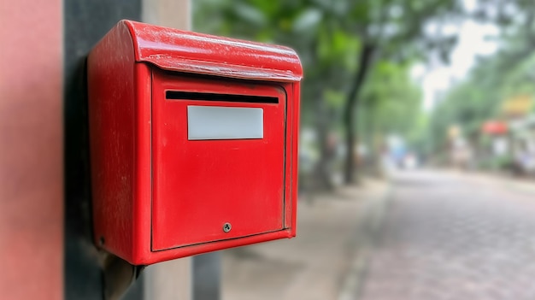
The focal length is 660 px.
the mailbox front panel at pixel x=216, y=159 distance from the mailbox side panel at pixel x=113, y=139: 14.8 cm
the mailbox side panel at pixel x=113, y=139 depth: 93.1 cm
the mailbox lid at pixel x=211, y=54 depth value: 91.9 cm
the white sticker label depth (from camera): 93.6 cm
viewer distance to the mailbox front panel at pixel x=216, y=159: 93.3 cm
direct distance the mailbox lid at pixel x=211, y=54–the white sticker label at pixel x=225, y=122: 9.7 cm
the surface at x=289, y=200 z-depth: 101.2 cm
